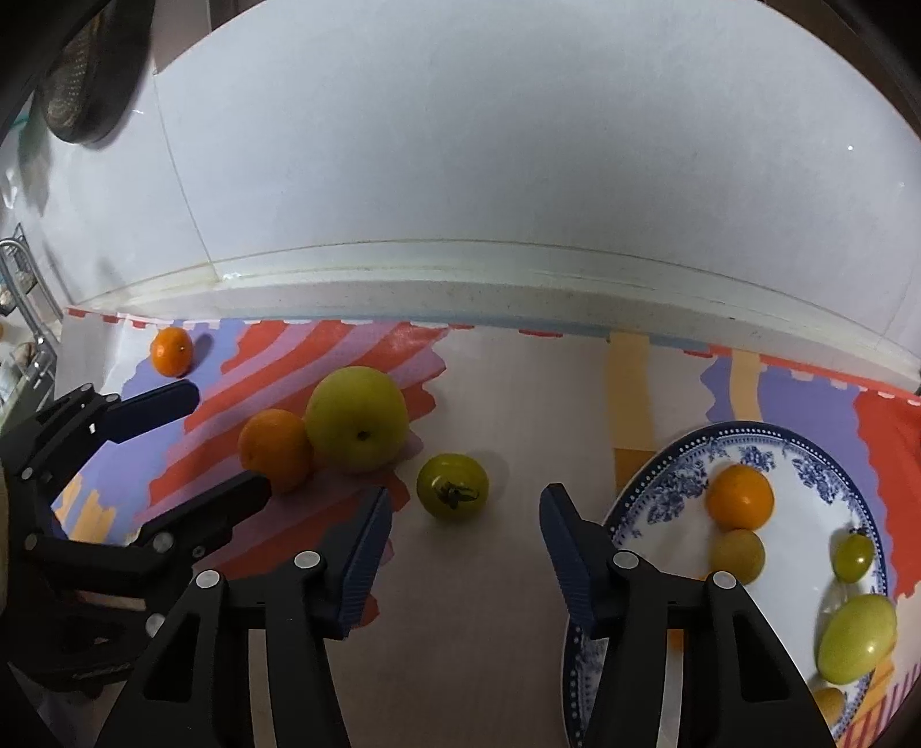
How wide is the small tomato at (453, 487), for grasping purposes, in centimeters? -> 3.0 centimeters
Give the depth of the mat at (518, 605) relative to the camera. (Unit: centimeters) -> 12.4 centimeters
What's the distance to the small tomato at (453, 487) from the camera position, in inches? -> 5.3 inches
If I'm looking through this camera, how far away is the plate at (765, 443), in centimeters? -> 14.4 centimeters
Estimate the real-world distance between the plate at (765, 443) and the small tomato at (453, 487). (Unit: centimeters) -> 17.2 centimeters
